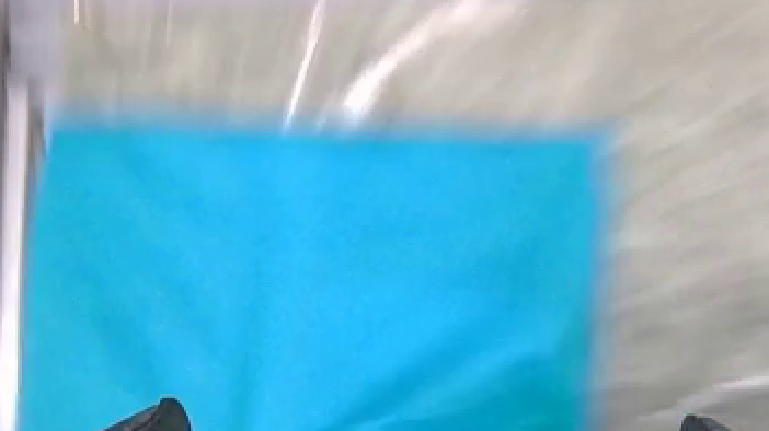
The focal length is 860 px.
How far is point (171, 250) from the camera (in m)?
0.346
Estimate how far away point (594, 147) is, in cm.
32.8
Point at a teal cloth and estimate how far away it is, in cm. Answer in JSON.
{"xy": [362, 307], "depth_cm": 33.5}
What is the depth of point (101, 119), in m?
0.353
